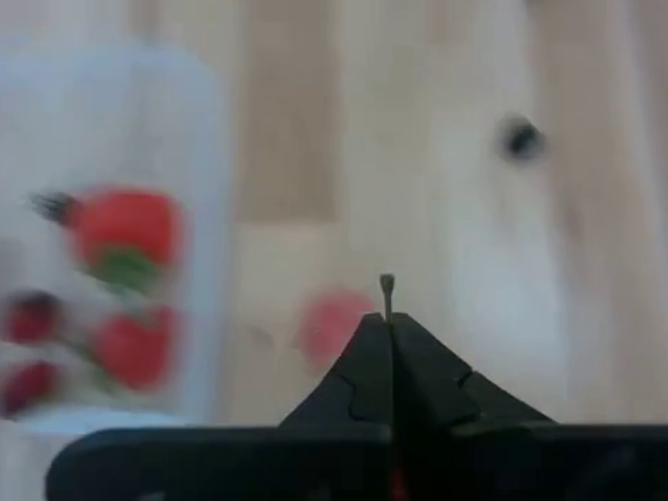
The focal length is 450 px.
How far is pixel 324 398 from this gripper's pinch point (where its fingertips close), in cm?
4.6

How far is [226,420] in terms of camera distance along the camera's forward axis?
0.182 meters

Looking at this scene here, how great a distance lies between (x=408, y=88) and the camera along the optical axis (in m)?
0.207

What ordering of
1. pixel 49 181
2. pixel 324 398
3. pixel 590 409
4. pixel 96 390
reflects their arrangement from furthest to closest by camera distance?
pixel 49 181
pixel 96 390
pixel 590 409
pixel 324 398

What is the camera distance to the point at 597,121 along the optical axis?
192 millimetres

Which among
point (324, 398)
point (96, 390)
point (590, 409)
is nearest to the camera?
point (324, 398)

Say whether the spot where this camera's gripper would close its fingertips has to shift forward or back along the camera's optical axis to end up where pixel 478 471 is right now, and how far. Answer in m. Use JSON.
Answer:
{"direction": "back", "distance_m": 0.058}

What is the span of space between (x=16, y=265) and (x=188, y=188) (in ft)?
0.290

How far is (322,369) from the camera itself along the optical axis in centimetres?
18.2

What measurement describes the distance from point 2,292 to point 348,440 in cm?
23.2

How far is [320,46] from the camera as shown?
0.218 meters

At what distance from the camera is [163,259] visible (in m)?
0.175

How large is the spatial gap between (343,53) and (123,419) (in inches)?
7.45

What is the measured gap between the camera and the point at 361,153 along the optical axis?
0.663 feet

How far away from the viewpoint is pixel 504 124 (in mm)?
197

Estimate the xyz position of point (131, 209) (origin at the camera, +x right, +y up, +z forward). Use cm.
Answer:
(-7.6, 1.5, 17.2)

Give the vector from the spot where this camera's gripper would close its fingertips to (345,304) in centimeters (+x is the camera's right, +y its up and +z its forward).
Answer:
(-0.8, -0.1, 6.4)

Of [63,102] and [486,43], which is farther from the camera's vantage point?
[63,102]

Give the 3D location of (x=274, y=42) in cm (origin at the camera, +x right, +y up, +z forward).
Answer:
(-2.9, 10.2, 22.1)

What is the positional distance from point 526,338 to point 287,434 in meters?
0.162

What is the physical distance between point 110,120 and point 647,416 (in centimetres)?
26.5

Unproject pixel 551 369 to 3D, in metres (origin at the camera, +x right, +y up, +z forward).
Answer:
(0.084, -0.046, 0.171)

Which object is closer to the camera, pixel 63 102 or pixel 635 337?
pixel 635 337

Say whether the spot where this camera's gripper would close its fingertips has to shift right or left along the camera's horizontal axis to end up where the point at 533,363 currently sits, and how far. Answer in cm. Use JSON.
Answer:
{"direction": "right", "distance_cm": 6.5}

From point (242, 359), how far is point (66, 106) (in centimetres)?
15.8

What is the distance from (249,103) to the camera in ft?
0.706

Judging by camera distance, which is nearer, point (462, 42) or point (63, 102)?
point (462, 42)
